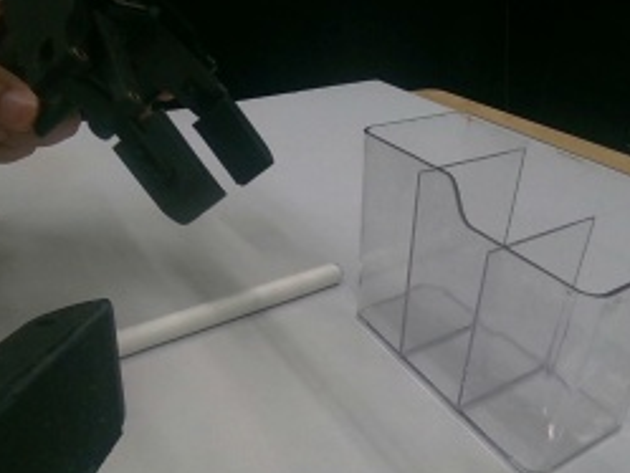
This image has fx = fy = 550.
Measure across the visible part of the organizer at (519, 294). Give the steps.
True span ≈ 11.5 cm
Edge pixels: (452, 405), (551, 148)
Span in pixels = sqrt((551 - 452)^2 + (405 - 148)^2) = 275 px
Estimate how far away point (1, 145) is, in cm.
25.6
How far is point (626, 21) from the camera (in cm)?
188.8
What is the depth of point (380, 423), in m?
0.232
